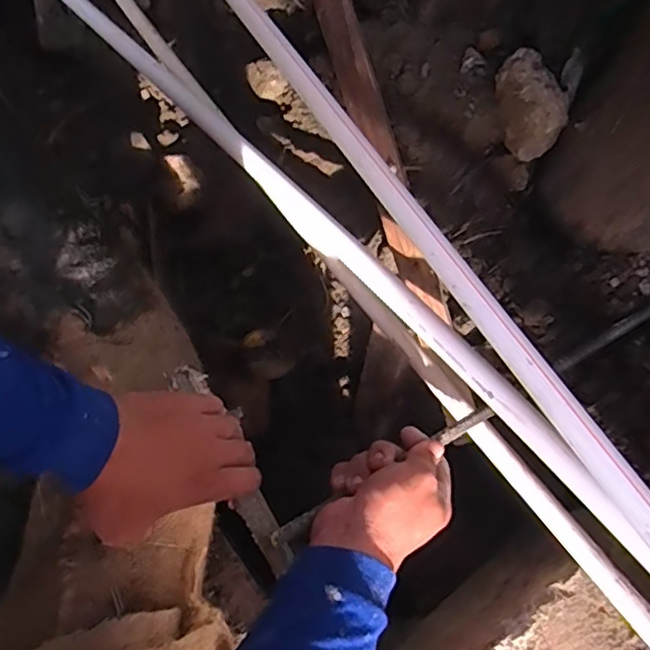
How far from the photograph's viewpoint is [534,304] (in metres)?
0.646

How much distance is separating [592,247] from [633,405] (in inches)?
7.33

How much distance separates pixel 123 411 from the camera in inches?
15.47

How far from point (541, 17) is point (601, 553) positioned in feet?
1.954

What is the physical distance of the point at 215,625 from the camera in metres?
0.515

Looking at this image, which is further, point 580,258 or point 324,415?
point 324,415

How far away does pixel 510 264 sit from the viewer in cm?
69.5

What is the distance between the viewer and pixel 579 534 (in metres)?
0.481

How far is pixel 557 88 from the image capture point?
0.641m

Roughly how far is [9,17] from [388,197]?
0.879m

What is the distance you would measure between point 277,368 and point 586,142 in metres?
0.458

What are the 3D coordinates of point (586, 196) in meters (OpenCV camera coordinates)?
(0.269, -0.132, 0.613)

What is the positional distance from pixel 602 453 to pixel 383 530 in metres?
0.169

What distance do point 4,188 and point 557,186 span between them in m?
0.608

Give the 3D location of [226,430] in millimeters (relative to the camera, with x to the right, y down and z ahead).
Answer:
(-79, 85, 477)

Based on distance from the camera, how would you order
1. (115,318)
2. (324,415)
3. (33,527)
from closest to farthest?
(33,527)
(115,318)
(324,415)

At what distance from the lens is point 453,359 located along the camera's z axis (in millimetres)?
519

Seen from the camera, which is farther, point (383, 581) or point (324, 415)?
point (324, 415)

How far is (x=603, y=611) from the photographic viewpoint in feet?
1.529

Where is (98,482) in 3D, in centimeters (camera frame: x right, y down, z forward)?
(-14.1, 9.8, 36.9)

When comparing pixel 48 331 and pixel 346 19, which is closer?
pixel 48 331

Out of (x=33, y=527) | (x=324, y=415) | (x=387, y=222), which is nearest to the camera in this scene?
(x=33, y=527)

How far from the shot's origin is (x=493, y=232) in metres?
0.714
